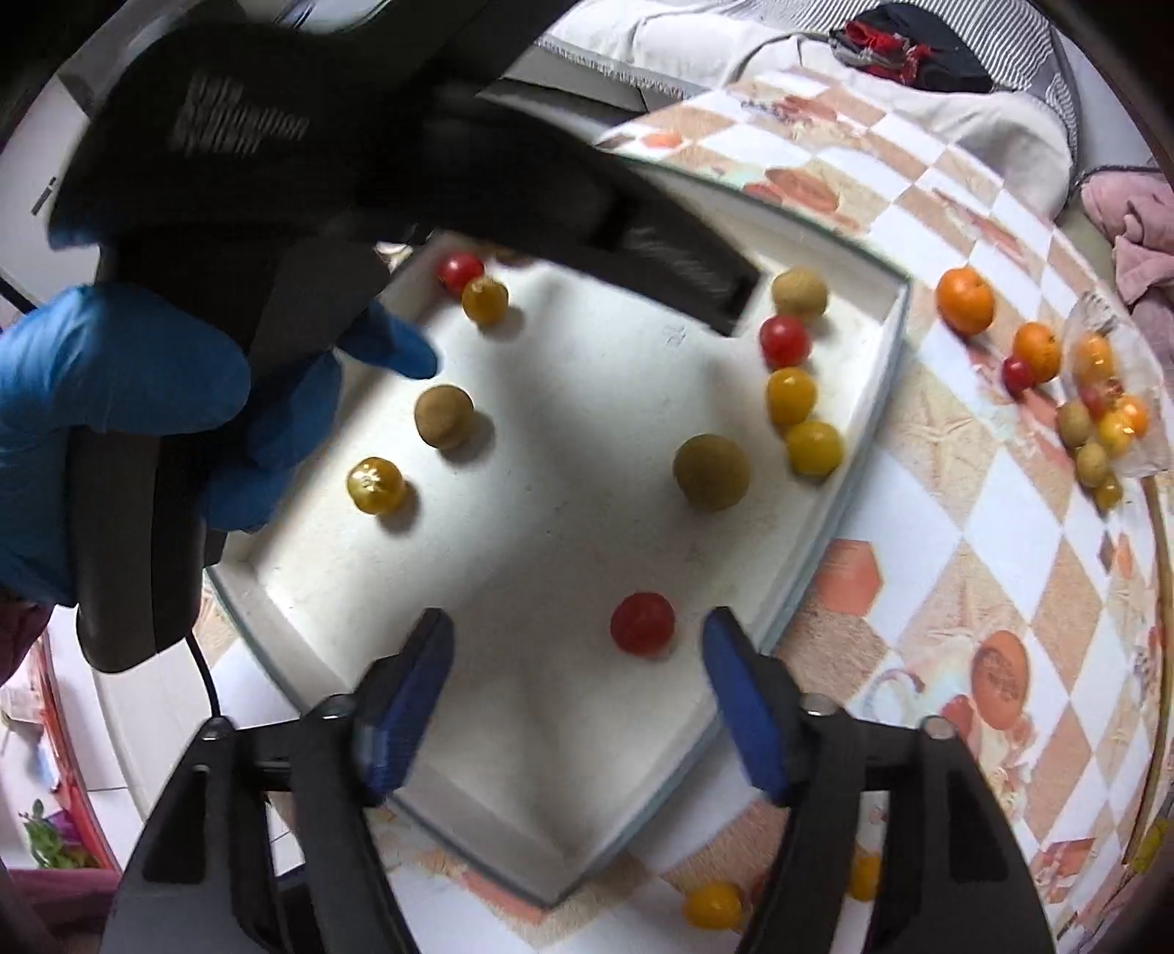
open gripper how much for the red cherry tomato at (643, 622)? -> ~0.02 m
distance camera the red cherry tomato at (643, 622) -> ~0.14 m
